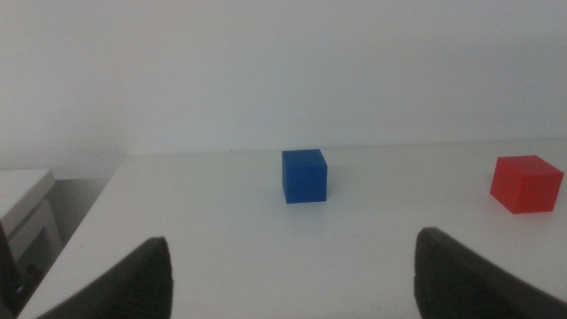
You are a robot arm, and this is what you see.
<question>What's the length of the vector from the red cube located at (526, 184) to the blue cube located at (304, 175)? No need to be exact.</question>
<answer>251mm</answer>
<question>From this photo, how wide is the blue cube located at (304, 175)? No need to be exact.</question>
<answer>53mm</answer>
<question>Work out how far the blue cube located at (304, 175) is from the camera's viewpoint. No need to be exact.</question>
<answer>488mm</answer>
